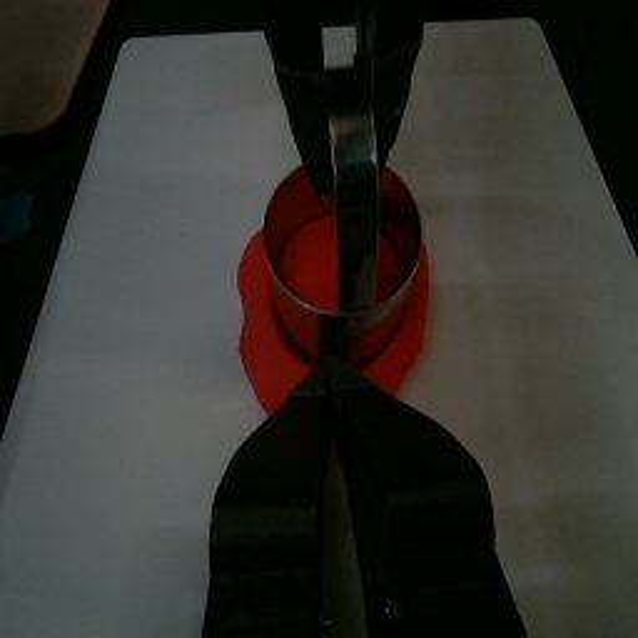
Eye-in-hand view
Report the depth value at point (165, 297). 7.0in
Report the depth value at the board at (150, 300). 7.0in
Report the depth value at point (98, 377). 6.5in
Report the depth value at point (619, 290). 6.6in
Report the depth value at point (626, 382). 6.0in
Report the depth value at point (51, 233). 7.7in
